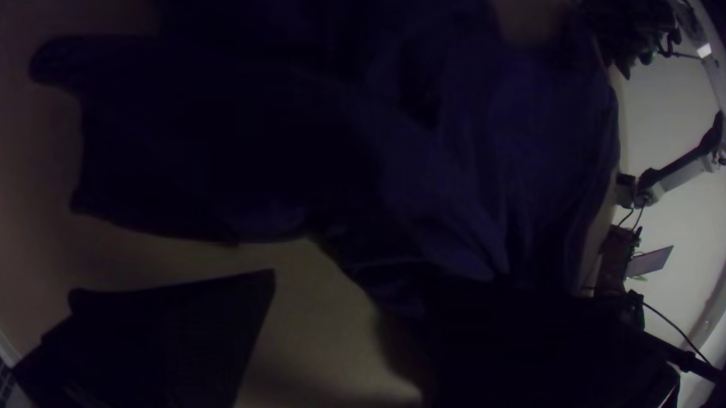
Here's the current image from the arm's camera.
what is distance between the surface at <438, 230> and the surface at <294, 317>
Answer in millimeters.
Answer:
~89 millimeters
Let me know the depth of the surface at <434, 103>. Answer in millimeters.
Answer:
Maybe 101 millimeters.
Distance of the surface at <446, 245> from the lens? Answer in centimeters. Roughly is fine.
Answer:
Roughly 13 centimeters.
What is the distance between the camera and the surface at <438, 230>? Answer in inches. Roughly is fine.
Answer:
Maybe 5 inches.
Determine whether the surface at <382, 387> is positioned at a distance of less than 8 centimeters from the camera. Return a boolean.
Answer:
false
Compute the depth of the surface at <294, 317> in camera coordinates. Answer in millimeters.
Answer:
Looks like 137 millimeters.
